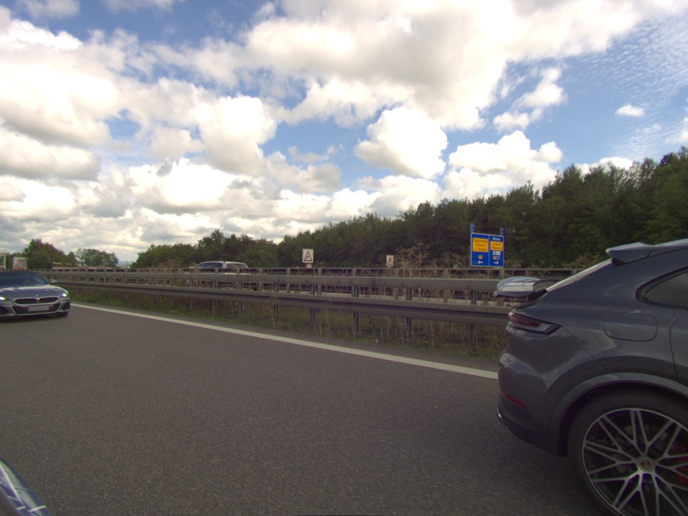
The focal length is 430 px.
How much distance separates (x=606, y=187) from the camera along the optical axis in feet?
199

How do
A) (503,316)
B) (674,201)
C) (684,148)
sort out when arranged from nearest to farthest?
(503,316)
(674,201)
(684,148)

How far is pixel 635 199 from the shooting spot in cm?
5415

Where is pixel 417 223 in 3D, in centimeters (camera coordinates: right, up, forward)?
(1335, 607, 7766)

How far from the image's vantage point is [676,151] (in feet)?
204

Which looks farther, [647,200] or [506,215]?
[506,215]

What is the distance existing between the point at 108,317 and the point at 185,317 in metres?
2.63

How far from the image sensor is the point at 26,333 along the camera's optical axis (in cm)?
958

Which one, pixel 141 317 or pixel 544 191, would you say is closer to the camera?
pixel 141 317

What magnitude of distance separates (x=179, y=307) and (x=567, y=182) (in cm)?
6858

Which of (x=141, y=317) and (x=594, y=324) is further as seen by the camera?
(x=141, y=317)

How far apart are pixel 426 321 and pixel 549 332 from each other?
6.33m

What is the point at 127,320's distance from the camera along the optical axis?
1149 centimetres

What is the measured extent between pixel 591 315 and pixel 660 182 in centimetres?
6640

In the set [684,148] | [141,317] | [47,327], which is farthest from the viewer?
[684,148]

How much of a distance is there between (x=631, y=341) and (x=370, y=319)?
8.21 metres

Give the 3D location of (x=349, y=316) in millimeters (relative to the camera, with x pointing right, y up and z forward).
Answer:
(128, -1403, 10654)

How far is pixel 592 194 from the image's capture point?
60561mm

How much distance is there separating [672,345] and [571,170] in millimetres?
77642

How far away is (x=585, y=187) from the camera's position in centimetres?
6706

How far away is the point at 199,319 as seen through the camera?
39.9ft

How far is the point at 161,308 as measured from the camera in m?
13.6

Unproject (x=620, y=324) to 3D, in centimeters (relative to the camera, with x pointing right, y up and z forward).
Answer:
(156, -36, 242)
